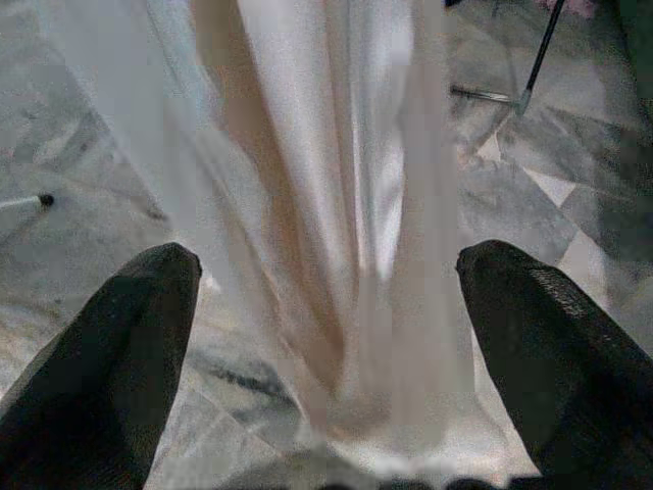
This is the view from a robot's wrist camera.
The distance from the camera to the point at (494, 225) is 921 mm.
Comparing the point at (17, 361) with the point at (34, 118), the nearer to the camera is the point at (17, 361).
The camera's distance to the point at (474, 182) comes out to 996 mm.
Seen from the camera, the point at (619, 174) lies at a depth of 1010 mm.
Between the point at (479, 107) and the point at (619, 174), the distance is 394 mm.
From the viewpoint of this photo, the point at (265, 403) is 722 mm away.
